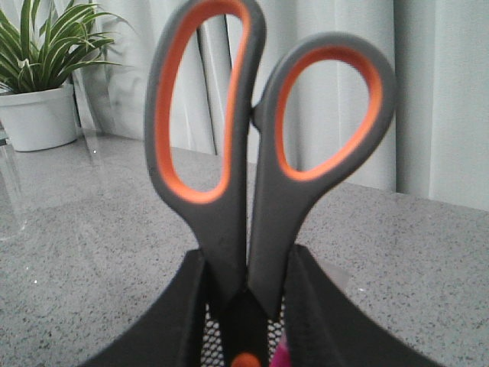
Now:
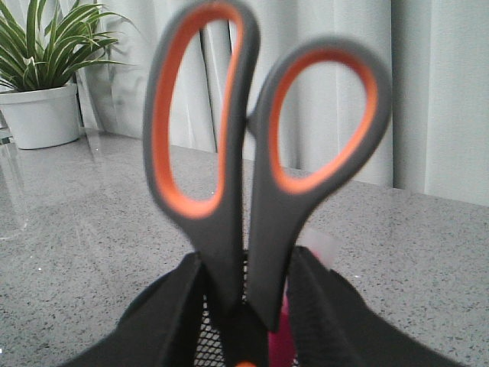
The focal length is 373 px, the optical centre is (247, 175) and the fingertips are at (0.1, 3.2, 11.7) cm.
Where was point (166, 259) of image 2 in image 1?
[165, 271]
